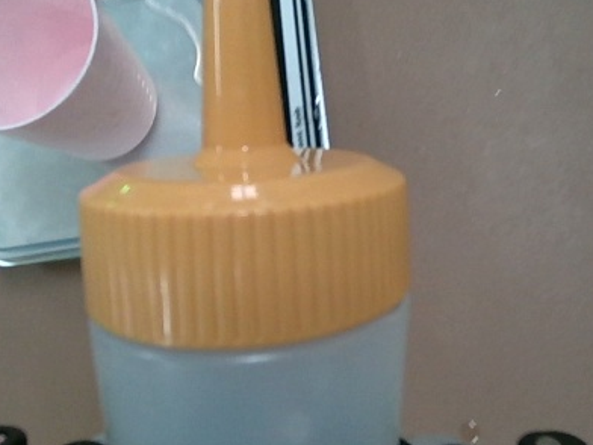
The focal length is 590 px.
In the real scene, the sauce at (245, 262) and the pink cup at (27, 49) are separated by 26.5 centimetres, point to point.
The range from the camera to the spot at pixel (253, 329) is 7.3 centimetres.
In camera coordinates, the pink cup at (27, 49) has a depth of 28.8 centimetres.
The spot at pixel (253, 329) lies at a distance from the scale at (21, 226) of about 28.4 centimetres.
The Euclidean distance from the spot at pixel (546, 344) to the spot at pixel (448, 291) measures 5.5 centimetres.
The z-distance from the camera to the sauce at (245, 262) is 7.2 centimetres.
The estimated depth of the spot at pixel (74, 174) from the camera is 31.9 centimetres.
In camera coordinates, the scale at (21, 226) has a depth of 32.0 centimetres.
